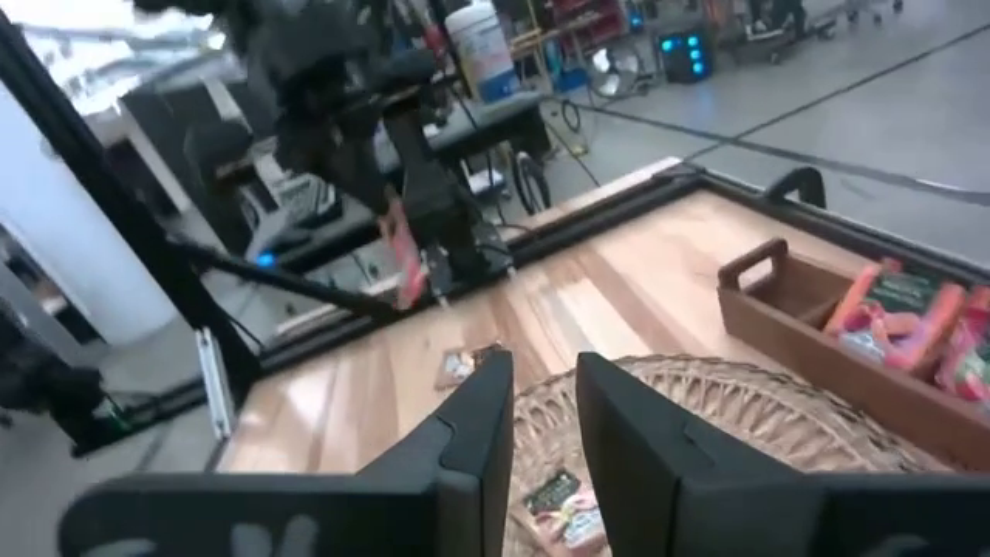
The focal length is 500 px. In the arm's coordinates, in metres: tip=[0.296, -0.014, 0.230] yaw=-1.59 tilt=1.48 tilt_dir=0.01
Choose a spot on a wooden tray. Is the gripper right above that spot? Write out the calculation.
Wooden tray: at (950, 440)
Where the gripper would land: below the picture
Offset right in the picture ≈ 0.190 m
Offset up in the picture ≈ 0.128 m
Picture right, in the arm's axes = (cos(yaw), sin(yaw)) = (cos(-1.59), sin(-1.59)) = (-0.019, -1.000)
Picture up, in the arm's axes = (-sin(yaw), cos(yaw)) = (1.000, -0.019)
Move = offset right × picture right + offset up × picture up = 0.190 × (-0.019, -1.000) + 0.128 × (1.000, -0.019) = (0.124, -0.192) m
New position = tip + move = (0.296, -0.014) + (0.124, -0.192) = (0.420, -0.206) m
Distance to move = √(0.124² + (-0.192)²) = 0.229 m
Lined up (within 0.02 m)? 0.229 ≥ 0.02, so no
